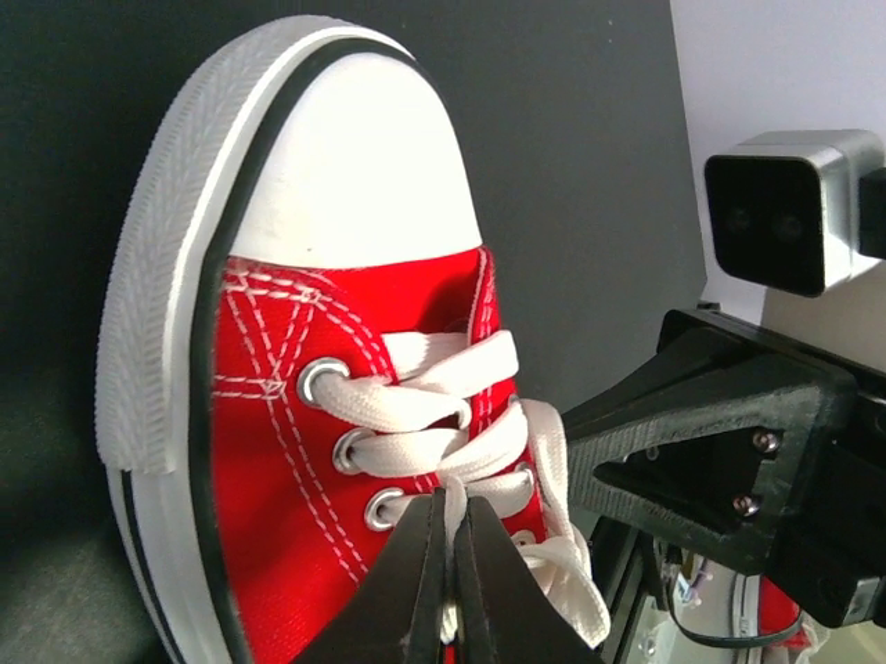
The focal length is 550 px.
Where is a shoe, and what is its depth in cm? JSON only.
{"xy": [309, 358], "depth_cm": 9.6}
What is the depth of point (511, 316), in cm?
23.0
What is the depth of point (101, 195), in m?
0.103
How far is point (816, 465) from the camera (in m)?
0.150
